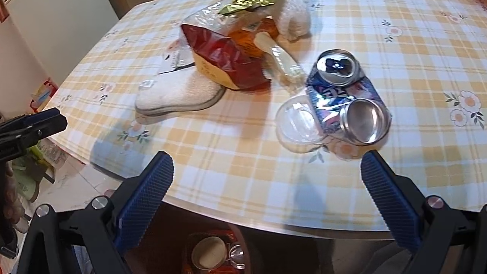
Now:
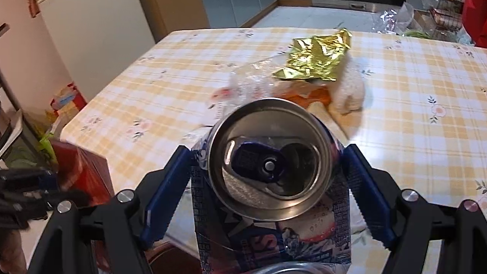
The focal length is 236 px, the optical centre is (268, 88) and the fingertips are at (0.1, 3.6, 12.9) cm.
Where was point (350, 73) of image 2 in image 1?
[292, 0]
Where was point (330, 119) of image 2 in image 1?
[277, 46]
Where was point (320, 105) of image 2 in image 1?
[266, 34]
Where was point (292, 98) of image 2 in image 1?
[238, 32]
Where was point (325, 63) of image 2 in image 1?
out of view
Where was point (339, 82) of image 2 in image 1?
[281, 8]
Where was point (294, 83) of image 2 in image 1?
[237, 16]
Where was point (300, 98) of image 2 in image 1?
[247, 32]
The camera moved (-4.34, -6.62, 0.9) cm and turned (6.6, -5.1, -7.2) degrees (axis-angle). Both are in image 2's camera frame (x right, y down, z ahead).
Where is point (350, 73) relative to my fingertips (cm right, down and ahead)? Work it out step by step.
Match in image 1: (292, 0)
Lens distortion: too large to triangulate
Depth ≈ 34.5 cm
Right of the camera ≈ 12.5 cm
Down from the camera ≈ -2.2 cm
Offset = (right, down, depth) - fingertips = (12.5, -2.2, 34.5) - (0.1, 3.6, 12.9) = (12.4, -5.8, 21.6) cm
Between the fingers? no
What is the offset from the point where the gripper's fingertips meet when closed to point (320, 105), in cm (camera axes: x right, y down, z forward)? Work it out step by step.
Match in image 1: (266, 34)
Lens distortion: small
With the camera's turn undone = (266, 34) rotated by (-6.6, 5.1, 7.2) degrees = (292, 63)
Parallax in y = 63 - 105 = -42 px
Pixels from centre = 63 - 88 = -25 px
Depth = (focal length × move down - pixels from centre × move ahead) / parallax = (236 × (-6.62) - (-25) × 0.9) / (-42) = (-1562.32 - (-22.5)) / (-42) = -1539.82 / (-42) = 36.7 cm
Right of the camera ≈ 8.3 cm
Down from the camera ≈ 2.8 cm
Offset = (right, down, depth) - fingertips = (8.3, 2.8, 36.7) - (0.1, 3.6, 12.9) = (8.2, -0.8, 23.8) cm
Between the fingers? no
